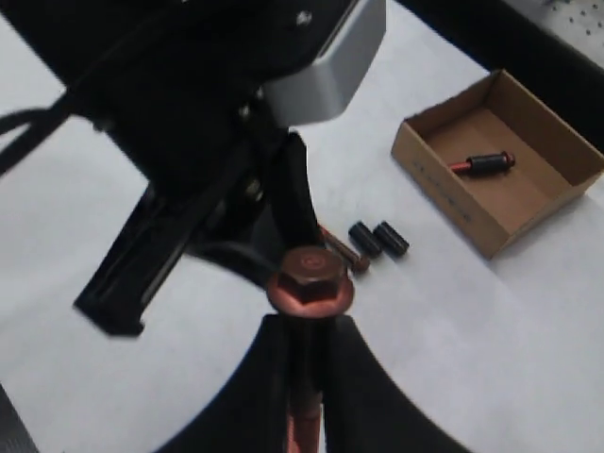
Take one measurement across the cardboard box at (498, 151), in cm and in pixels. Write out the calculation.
True size ≈ 15.6 cm
Endpoints: (438, 207), (547, 107)
Apparent size = sqrt((547 - 438)^2 + (207 - 107)^2) = 148 px
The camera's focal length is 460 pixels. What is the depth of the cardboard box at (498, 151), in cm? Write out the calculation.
Depth = focal length * true size / apparent size = 460 * 15.6 / 148 = 48.5 cm
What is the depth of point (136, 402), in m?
0.37
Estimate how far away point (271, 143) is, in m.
0.16
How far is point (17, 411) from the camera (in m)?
0.37
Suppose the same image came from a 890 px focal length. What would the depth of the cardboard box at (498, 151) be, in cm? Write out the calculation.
Depth = focal length * true size / apparent size = 890 * 15.6 / 148 = 93.8 cm
